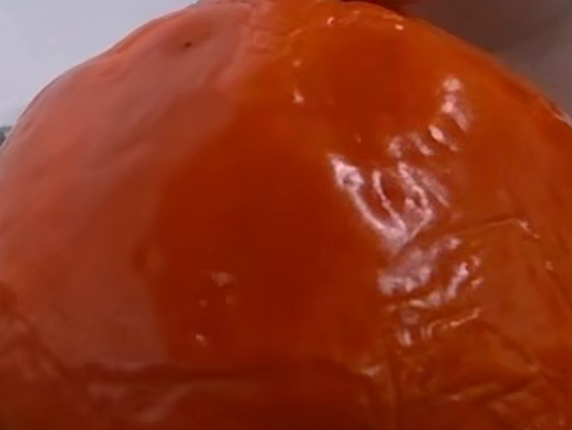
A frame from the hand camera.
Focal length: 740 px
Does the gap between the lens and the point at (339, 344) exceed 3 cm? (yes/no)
yes
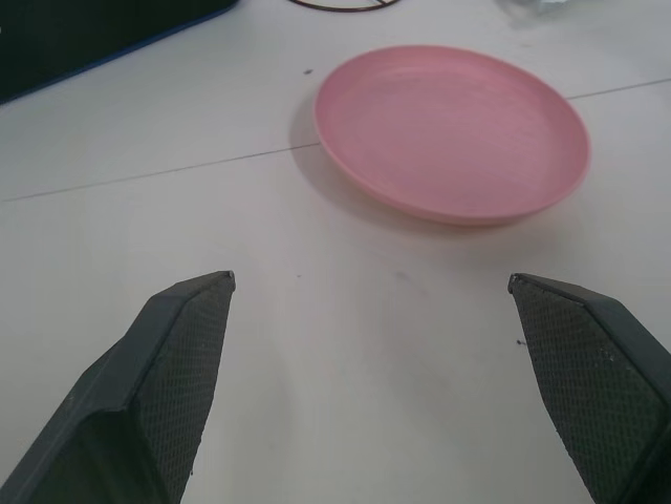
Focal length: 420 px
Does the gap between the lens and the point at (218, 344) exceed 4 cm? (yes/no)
yes
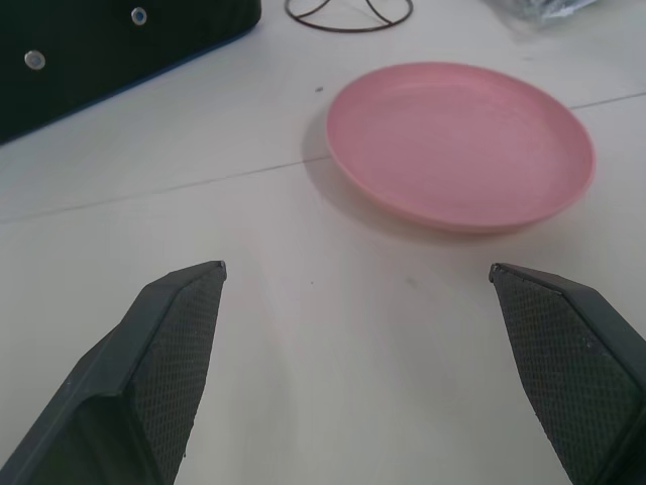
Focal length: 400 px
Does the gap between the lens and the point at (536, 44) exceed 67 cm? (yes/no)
no
